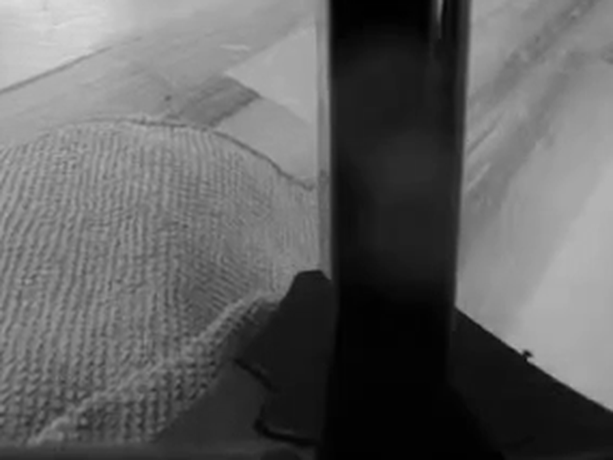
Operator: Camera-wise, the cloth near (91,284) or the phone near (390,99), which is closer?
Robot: The phone
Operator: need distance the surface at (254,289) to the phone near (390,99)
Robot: 8.6 cm
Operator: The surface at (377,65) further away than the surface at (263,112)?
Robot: Nope
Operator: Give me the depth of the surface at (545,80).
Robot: 30.6 cm
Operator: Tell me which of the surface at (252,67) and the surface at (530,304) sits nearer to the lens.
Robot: The surface at (530,304)
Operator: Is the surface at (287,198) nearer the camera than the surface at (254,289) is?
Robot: Nope
